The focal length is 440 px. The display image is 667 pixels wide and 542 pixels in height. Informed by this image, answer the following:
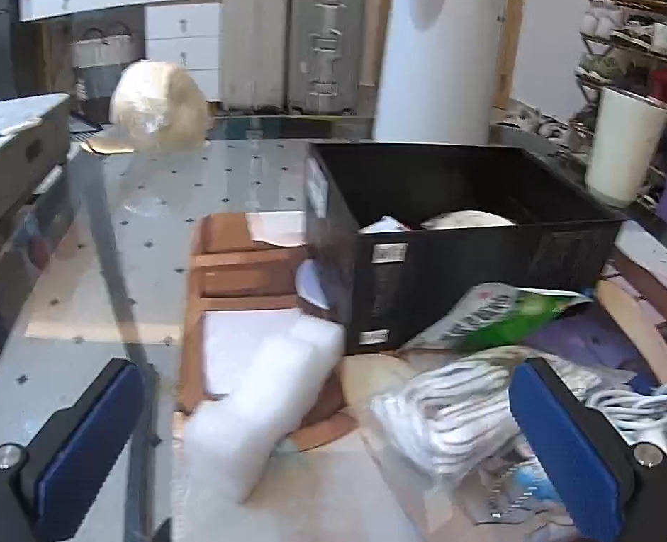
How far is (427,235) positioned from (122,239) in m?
0.231

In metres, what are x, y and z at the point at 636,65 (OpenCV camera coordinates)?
(1.298, -0.840, 1.368)

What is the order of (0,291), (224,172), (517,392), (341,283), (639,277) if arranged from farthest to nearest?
(224,172) > (639,277) > (0,291) > (341,283) > (517,392)

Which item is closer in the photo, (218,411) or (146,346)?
(218,411)

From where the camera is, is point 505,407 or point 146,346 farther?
point 146,346

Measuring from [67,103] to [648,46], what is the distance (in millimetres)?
1978

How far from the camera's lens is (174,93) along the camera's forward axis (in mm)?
412

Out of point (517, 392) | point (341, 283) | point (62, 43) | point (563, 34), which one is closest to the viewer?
point (517, 392)

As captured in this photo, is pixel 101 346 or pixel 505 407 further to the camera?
pixel 101 346

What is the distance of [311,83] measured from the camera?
1.843 meters

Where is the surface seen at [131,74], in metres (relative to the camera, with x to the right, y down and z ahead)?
(-0.220, -0.208, 0.400)

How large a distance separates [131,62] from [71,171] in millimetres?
1695

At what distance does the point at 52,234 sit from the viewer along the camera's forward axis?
301mm

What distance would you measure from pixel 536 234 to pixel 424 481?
0.132m

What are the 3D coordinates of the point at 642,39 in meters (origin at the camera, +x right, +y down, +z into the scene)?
(1.199, -0.856, 1.181)

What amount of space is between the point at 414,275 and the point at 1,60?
86.35 inches

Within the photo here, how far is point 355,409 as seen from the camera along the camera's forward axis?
0.197m

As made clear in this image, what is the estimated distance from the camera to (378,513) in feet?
0.504

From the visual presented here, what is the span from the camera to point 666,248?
35.4 centimetres

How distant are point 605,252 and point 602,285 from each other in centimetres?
7.6

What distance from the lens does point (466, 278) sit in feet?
0.693

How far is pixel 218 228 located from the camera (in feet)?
1.039

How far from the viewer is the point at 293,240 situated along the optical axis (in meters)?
0.313
